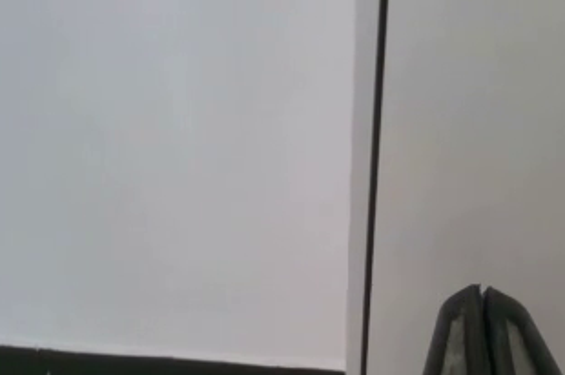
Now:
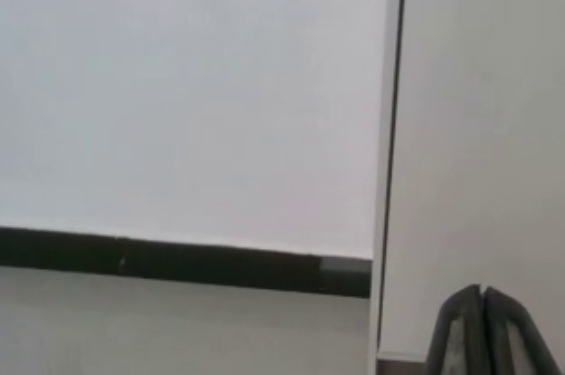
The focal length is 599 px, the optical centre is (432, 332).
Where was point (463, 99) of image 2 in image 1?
[458, 261]
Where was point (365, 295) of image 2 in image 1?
out of view
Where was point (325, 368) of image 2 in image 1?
out of view
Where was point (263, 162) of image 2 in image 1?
[210, 265]
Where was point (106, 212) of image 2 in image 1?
[20, 320]
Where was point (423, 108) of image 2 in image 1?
[396, 275]
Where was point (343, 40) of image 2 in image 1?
[304, 123]
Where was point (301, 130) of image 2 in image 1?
[256, 228]
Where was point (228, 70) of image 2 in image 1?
[158, 158]
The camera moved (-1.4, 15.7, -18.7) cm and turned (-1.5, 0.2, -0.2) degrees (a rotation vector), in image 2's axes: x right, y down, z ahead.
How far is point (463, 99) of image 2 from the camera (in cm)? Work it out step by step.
In image 1: (458, 261)
Lens distortion: small
Corrected for the turn = (458, 261) rotated by (1.5, -0.2, 0.2) degrees = (456, 245)
Parallax in y = 245 - 99 = 146 px
Pixels from centre = 245 - 332 = -87 px
Depth = (focal length * move down - pixels from centre * move ahead) / parallax = (599 * 15.7 - (-87) * (-18.7)) / 146 = (9404.3 - 1626.9) / 146 = 7777.4 / 146 = 53.3 cm
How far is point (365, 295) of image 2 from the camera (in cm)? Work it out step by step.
In image 1: out of view, so can't triangulate
Depth ≈ 105.6 cm
